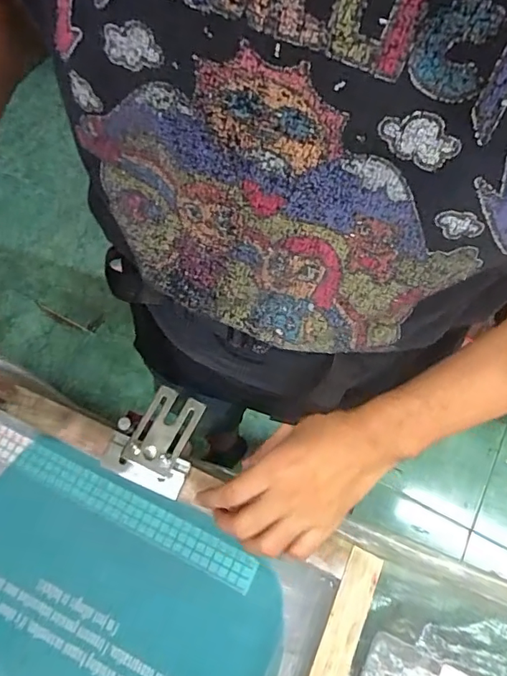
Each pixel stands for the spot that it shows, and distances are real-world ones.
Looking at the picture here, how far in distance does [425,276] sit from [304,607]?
35.3cm

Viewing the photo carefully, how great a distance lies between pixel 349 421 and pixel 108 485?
27.2cm

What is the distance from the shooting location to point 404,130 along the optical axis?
176mm

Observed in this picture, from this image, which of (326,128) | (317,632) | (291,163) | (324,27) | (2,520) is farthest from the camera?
(2,520)

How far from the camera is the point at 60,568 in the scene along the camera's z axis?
470 mm

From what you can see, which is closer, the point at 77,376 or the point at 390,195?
the point at 390,195

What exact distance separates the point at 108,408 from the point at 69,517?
99.5 centimetres

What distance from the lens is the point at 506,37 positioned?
14.3 cm

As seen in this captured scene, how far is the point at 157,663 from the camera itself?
1.416 ft

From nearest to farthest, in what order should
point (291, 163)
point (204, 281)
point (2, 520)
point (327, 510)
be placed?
point (291, 163), point (204, 281), point (327, 510), point (2, 520)

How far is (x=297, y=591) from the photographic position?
1.486ft

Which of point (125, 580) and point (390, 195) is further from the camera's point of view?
point (125, 580)

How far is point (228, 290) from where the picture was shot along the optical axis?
0.923 feet

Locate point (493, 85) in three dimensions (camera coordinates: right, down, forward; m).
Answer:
(0.075, -0.079, 0.154)

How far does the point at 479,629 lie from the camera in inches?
16.53

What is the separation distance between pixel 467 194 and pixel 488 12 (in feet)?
0.199

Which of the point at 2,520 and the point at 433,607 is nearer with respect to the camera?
the point at 433,607

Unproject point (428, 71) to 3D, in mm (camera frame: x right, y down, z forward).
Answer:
(56, -86, 158)

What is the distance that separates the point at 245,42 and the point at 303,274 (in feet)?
0.376

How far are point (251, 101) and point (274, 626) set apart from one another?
430 mm

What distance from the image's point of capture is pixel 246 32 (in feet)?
0.571

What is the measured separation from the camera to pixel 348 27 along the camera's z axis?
159mm

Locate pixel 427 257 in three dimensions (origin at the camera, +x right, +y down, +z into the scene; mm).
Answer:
(76, -35, 214)
